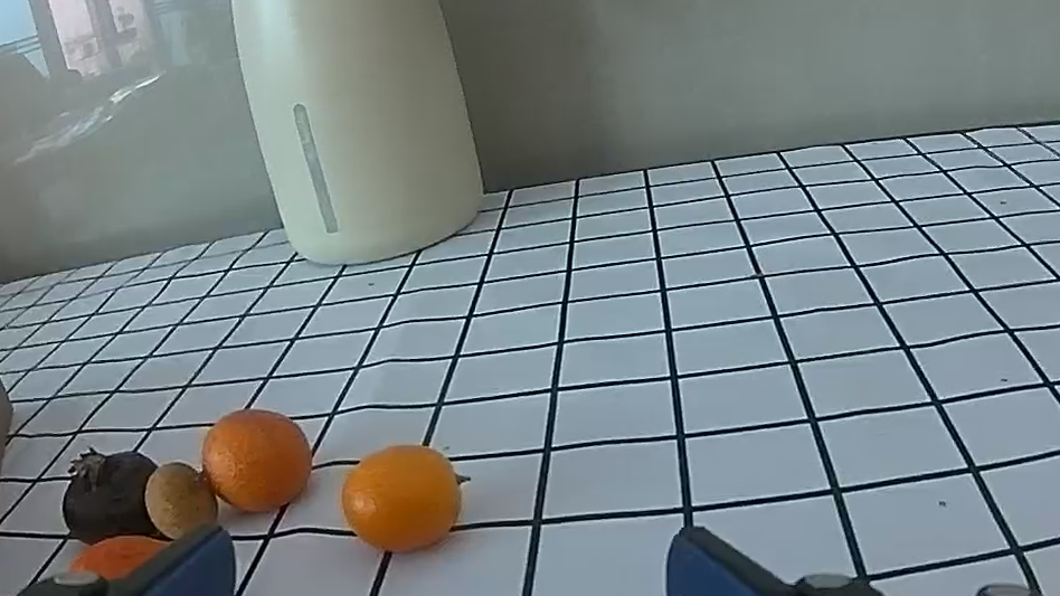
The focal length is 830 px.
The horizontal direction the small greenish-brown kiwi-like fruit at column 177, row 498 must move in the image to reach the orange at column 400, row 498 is right.
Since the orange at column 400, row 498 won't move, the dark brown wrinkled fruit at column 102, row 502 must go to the right in the image to meet it.
